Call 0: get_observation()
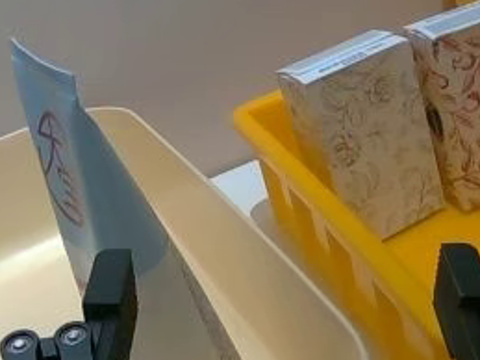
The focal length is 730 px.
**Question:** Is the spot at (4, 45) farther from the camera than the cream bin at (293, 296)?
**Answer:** yes

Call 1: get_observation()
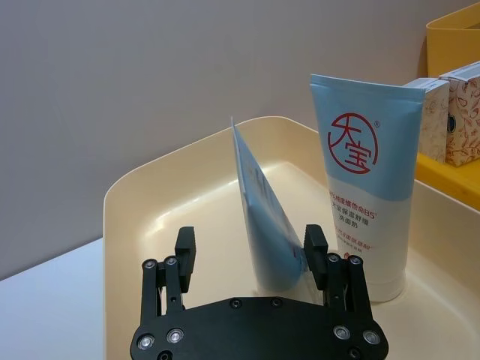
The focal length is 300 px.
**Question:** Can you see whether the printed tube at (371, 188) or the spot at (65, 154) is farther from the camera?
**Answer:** the spot at (65, 154)

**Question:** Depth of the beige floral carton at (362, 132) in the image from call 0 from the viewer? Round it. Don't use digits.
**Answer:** thirty-six centimetres

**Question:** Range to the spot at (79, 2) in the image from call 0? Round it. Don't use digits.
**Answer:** forty-five centimetres

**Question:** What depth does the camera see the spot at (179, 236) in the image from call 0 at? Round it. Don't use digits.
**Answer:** forty-three centimetres

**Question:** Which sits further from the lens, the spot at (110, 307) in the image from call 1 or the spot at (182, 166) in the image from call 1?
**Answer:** the spot at (182, 166) in the image from call 1

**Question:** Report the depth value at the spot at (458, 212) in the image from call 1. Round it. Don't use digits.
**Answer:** twenty centimetres

